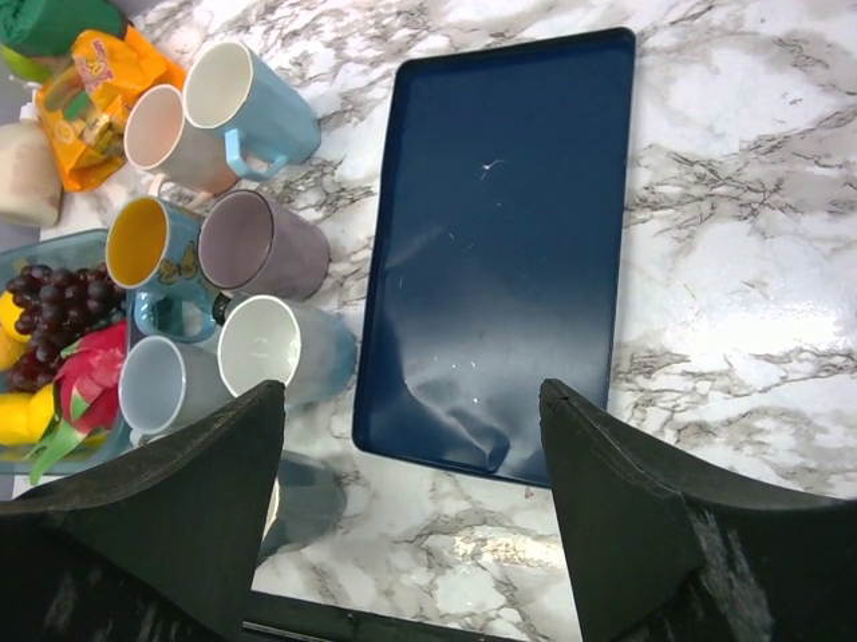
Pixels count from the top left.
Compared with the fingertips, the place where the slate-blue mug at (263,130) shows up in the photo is higher.
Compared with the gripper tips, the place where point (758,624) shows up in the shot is lower.
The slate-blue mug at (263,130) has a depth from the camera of 46.6 cm.
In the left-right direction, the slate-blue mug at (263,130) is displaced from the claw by 14.2 cm to the left.
